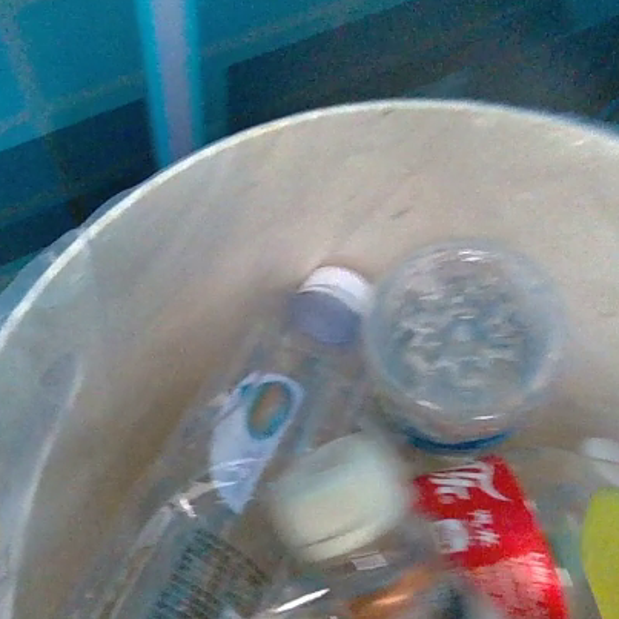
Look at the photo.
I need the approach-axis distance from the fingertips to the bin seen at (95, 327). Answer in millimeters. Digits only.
86
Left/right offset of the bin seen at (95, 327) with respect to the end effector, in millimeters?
left 57
